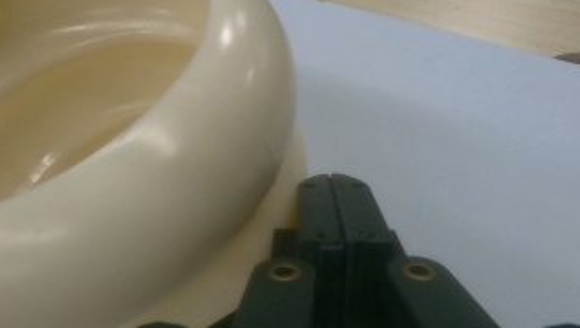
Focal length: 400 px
The distance between the lens and the surface at (392,156) is 173 mm.
In this image, the depth of the surface at (564,268) is roughly 137 mm.
The camera is separated from the surface at (394,266) by 69 mm.
The z-distance from the camera to the surface at (452,68) is 200 mm.
Seen from the camera, of the surface at (558,292) and the surface at (332,143) the further one is the surface at (332,143).
Seen from the camera, the surface at (558,6) lies at a depth of 251 mm.
